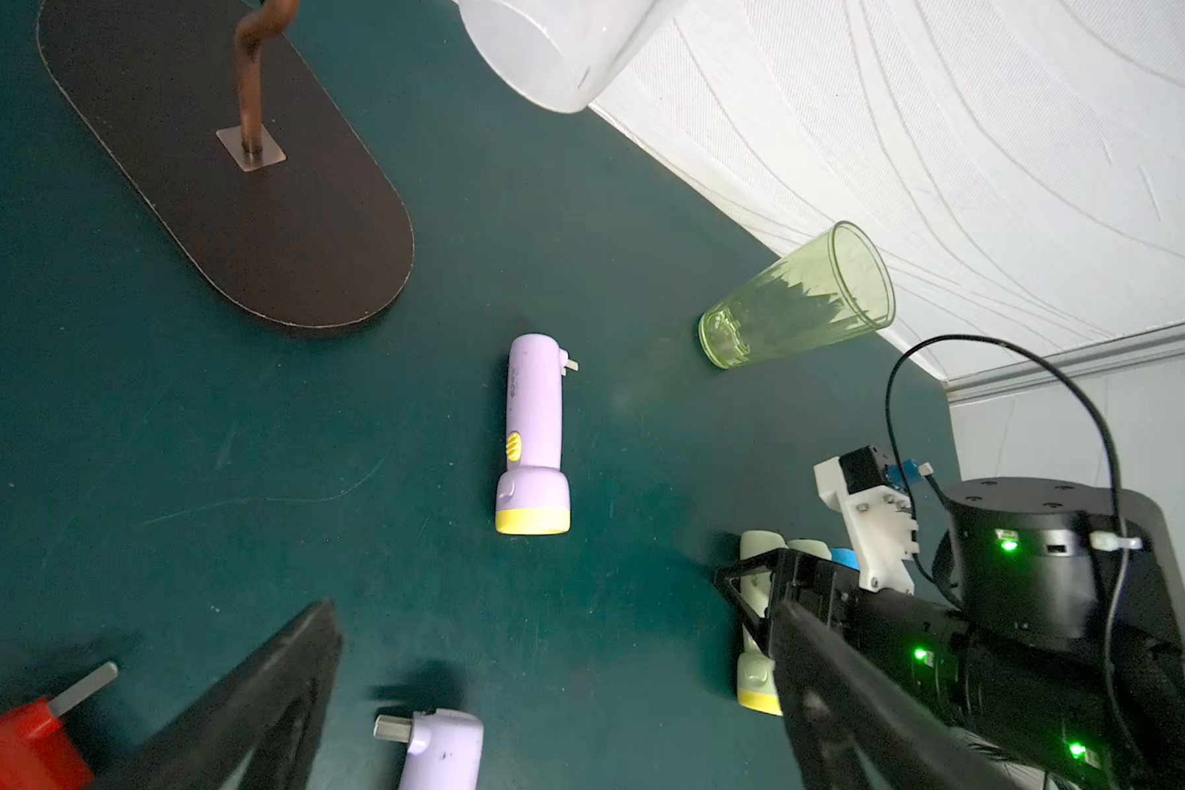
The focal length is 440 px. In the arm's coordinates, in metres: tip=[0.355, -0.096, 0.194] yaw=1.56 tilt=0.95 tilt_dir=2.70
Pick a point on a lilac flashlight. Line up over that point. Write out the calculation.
Lilac flashlight: at (531, 498)
Spot straight below the gripper: (391, 588)
Offset right in the picture: about 0.065 m
Offset up in the picture: about 0.045 m
Picture right, in the arm's axes = (cos(yaw), sin(yaw)) = (cos(1.56), sin(1.56)) = (0.011, 1.000)
Picture up, in the arm's axes = (-sin(yaw), cos(yaw)) = (-1.000, 0.011)
Move = offset right * picture right + offset up * picture up = 0.065 * (0.011, 1.000) + 0.045 * (-1.000, 0.011) = (-0.044, 0.065) m
Goal = tip + move = (0.355, -0.096) + (-0.044, 0.065) = (0.311, -0.031) m
Distance to move = sqrt((-0.044)^2 + 0.065^2) = 0.078 m
Lined up before moving (within 0.02 m)? 0.078 >= 0.02, so no
